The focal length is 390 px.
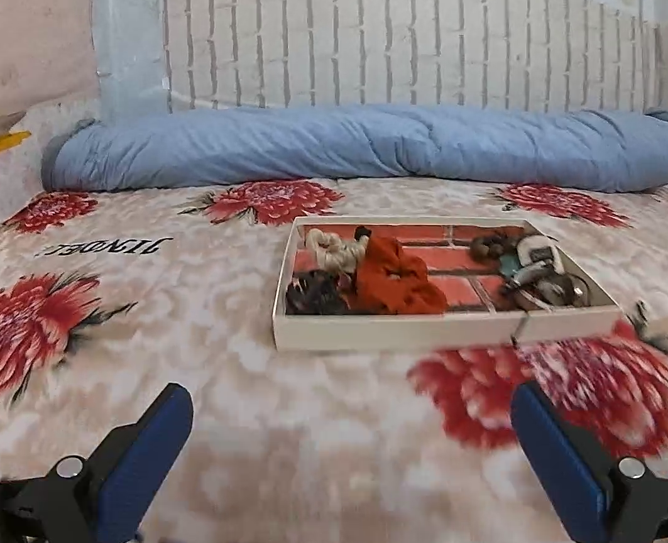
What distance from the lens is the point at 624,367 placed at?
0.902 ft

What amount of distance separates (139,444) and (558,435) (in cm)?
10.1

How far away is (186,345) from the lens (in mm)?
326

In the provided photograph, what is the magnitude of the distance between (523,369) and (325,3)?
1.204 meters

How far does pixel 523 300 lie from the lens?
1.181ft

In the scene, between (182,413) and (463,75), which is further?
(463,75)

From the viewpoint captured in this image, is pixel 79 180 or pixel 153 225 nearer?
pixel 153 225

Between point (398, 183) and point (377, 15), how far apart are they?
0.673m

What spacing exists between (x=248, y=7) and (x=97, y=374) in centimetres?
120.4

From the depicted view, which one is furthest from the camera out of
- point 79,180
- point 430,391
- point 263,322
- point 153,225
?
point 79,180

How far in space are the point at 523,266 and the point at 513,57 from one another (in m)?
1.066

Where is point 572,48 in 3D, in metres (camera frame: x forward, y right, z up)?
(1.022, 0.840, 0.806)

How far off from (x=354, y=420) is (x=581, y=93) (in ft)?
4.700

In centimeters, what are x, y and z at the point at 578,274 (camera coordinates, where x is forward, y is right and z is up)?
(38.5, 28.1, -0.2)

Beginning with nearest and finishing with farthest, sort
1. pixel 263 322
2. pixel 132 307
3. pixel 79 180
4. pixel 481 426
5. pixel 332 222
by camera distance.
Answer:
1. pixel 481 426
2. pixel 263 322
3. pixel 132 307
4. pixel 332 222
5. pixel 79 180

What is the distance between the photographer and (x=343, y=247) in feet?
1.284

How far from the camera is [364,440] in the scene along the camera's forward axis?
0.784 feet

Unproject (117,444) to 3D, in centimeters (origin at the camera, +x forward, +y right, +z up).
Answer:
(7.4, -5.1, -4.0)

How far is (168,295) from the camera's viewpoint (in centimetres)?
40.7

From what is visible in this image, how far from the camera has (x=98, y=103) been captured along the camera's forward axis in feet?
3.488

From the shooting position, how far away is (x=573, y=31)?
0.993 metres

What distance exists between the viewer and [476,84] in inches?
44.27

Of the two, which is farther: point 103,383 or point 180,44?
point 180,44
